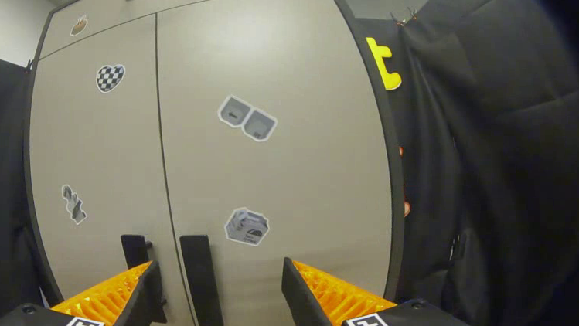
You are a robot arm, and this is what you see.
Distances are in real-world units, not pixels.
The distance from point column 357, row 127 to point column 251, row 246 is 7 inches.
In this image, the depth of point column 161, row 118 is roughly 10 inches.
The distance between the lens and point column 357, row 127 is 11 inches.
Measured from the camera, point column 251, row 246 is 10 inches away.
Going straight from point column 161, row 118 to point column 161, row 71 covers 3 inches.
